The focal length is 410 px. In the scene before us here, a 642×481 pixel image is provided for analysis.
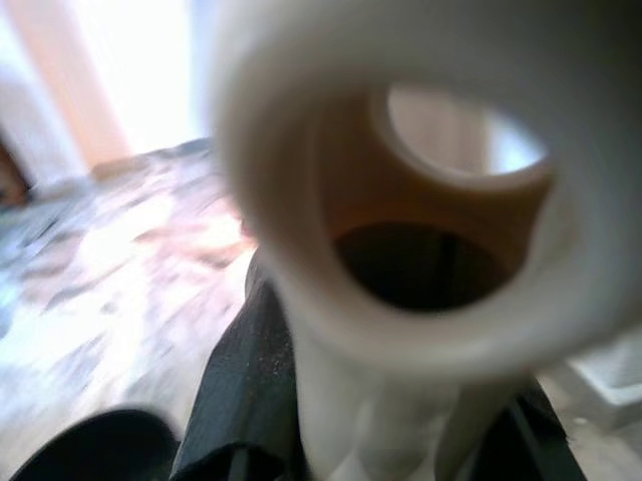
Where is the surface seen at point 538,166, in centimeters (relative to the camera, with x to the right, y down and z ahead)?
(3.0, -1.0, 5.5)

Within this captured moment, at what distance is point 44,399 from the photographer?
41.22 inches

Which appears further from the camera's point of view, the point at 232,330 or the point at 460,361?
the point at 232,330

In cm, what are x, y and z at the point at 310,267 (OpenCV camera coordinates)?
(-0.2, 0.4, 5.4)

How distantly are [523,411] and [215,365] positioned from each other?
0.156 feet

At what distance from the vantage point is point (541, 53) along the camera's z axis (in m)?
0.051

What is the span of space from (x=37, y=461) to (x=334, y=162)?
0.800 metres

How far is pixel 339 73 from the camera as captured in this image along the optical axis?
5.5cm

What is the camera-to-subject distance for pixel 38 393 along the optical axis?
3.504 feet

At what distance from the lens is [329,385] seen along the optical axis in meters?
0.053

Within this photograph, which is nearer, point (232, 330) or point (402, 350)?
point (402, 350)

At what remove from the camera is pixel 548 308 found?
0.049 metres

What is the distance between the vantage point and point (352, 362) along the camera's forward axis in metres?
0.049

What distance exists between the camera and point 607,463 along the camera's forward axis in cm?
75.2

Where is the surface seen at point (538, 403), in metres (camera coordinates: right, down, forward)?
(0.033, 0.025, 0.061)

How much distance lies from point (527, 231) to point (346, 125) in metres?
0.030

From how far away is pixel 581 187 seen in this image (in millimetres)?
53

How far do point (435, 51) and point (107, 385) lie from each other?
1214mm

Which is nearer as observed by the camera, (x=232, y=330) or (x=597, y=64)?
(x=597, y=64)
